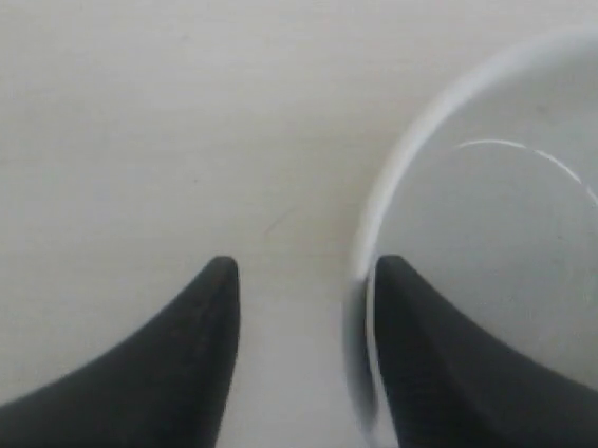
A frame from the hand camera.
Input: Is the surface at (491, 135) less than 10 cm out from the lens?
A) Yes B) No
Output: B
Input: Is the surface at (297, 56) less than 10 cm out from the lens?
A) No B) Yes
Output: A
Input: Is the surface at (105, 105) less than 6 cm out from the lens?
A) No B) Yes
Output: A
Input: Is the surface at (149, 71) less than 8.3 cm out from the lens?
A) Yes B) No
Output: B
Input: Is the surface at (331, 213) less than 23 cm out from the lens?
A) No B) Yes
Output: B
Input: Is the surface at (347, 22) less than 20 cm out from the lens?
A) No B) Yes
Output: B
